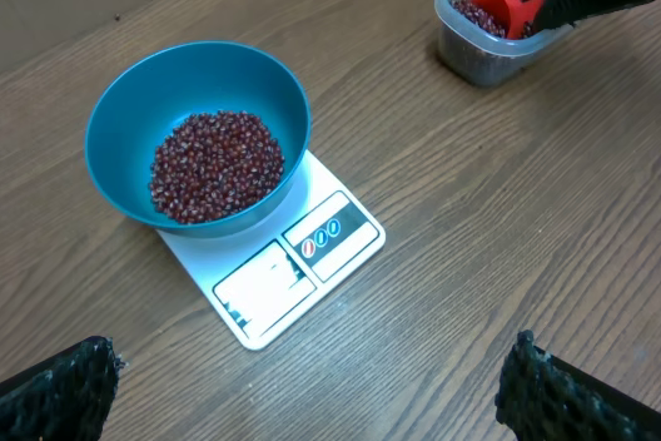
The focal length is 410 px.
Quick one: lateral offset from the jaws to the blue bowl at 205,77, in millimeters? I'd say 96 millimeters to the left.
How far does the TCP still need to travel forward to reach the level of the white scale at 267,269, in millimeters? Something like 214 millimeters.
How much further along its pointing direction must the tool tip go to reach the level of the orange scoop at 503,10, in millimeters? The orange scoop at 503,10 is 373 millimeters ahead.
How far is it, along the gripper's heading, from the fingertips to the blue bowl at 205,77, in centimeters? Around 30.4 centimeters forward.
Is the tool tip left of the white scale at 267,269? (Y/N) N
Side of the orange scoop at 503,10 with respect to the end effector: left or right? Should be right.
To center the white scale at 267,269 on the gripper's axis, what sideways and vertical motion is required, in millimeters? The in-plane displacement from the gripper axis to the white scale at 267,269 amounts to 39 millimeters to the left and 117 millimeters down.
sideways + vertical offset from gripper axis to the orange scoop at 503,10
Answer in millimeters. Move the gripper 186 millimeters to the right and 79 millimeters up.
